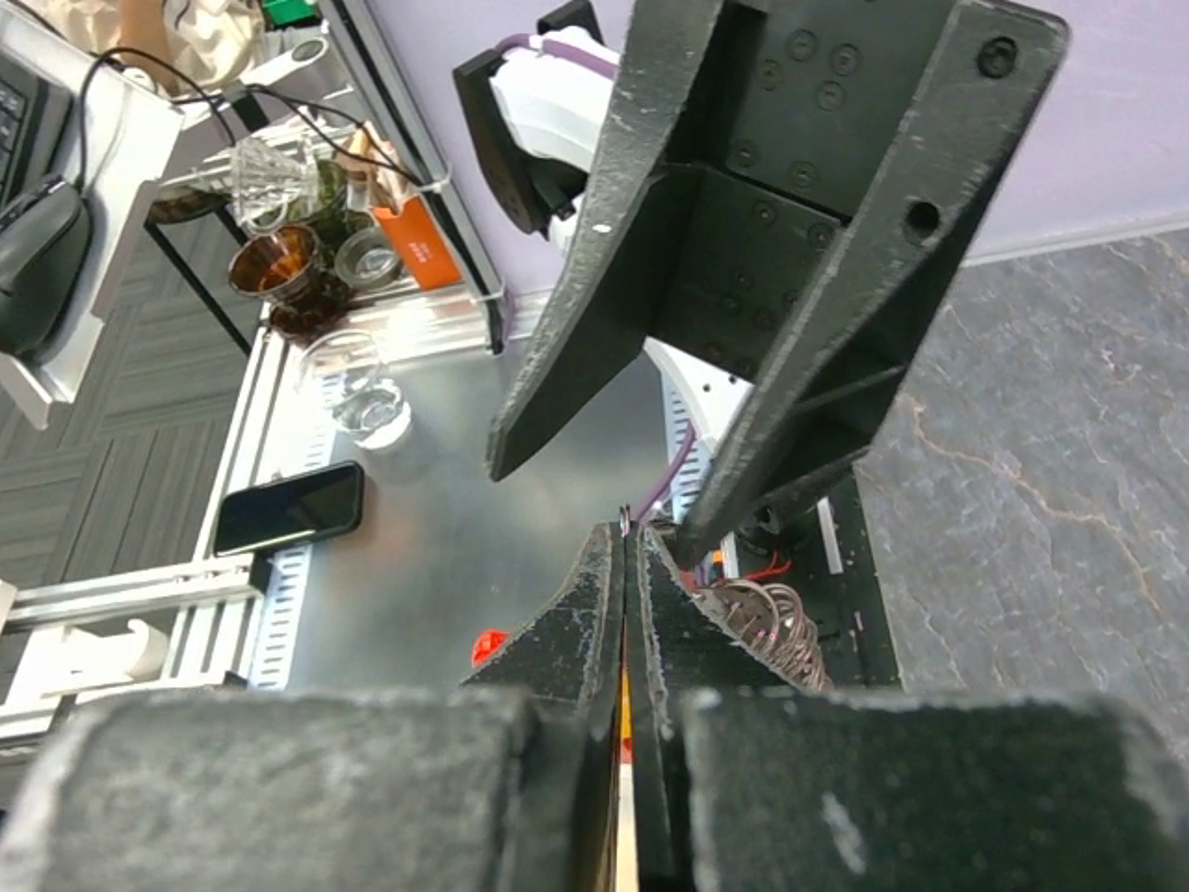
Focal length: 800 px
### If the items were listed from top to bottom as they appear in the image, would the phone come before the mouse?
No.

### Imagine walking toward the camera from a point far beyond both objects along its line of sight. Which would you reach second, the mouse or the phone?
The mouse.

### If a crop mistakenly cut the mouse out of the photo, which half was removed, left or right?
Left.

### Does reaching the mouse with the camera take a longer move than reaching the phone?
No.

